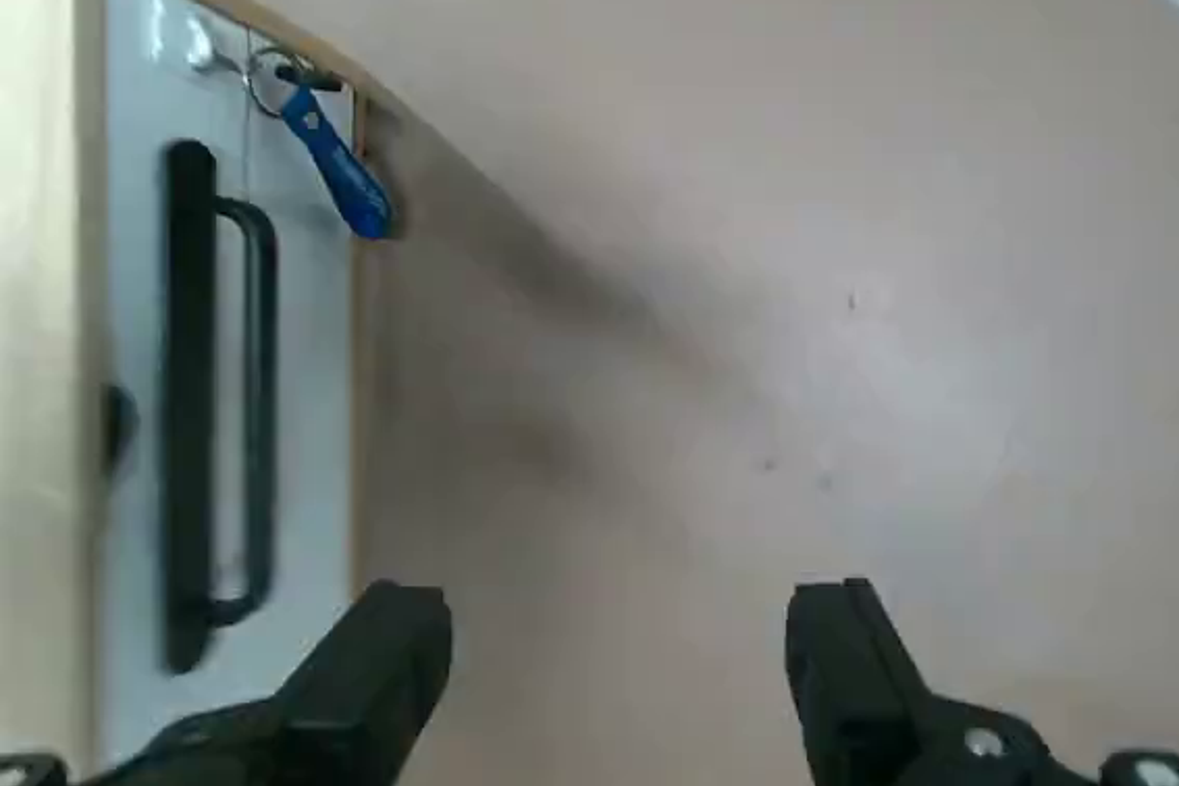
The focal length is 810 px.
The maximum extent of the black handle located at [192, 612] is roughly 169 mm.
